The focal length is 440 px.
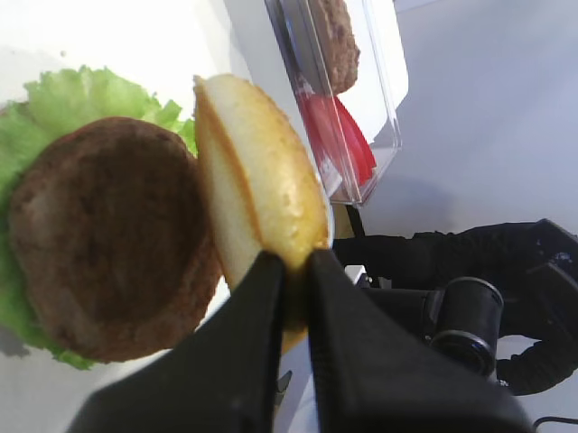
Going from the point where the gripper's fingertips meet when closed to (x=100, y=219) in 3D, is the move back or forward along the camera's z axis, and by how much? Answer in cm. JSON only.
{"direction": "forward", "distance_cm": 2.9}

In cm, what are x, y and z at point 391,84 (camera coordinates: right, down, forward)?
(13.3, -14.8, 58.5)

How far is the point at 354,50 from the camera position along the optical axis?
0.315 meters

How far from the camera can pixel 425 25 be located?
161.9cm

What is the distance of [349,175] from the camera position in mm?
331

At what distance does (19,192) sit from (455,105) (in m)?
1.755

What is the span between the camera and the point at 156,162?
0.566ft

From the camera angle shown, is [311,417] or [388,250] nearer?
[311,417]

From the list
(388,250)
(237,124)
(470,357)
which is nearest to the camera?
(237,124)

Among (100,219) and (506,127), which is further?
(506,127)

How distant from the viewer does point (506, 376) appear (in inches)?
61.70

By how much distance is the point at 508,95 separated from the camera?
62.92 inches

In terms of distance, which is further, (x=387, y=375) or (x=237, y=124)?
(x=237, y=124)

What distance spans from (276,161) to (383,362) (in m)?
0.058

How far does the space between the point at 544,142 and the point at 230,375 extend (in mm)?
1827

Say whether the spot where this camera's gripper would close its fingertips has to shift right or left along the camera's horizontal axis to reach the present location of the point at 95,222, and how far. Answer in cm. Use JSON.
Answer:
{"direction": "left", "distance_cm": 6.6}

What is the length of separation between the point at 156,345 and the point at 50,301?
0.046 meters

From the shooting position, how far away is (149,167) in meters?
0.170

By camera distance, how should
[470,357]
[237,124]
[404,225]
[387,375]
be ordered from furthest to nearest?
[404,225] > [470,357] > [237,124] > [387,375]

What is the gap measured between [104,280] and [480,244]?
58.55 inches

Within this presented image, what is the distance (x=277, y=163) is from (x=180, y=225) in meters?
0.085

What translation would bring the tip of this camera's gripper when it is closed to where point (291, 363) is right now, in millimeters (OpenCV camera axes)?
(0, 165, 389)

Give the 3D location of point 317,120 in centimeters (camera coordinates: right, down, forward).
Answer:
(2.0, -5.7, 32.8)

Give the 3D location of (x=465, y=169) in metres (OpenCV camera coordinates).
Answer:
(0.708, -0.111, 1.796)

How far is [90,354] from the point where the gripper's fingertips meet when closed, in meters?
0.075

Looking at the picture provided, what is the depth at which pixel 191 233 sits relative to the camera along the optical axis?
18.7 cm

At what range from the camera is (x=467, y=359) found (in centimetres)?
43.4
